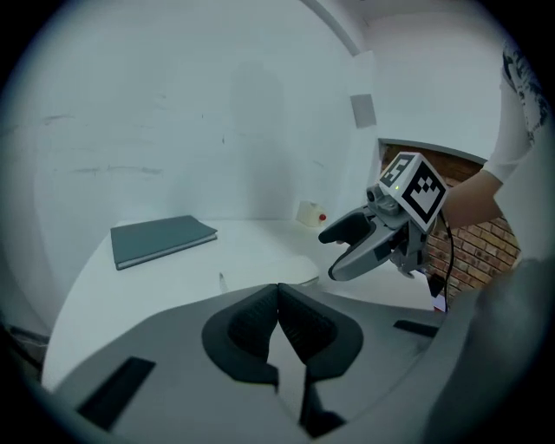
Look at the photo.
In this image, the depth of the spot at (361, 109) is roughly 25.6 inches.
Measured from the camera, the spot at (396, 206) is 5.0 inches away.
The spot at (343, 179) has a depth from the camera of 33.4 inches.
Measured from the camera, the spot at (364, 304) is 2.2 inches away.
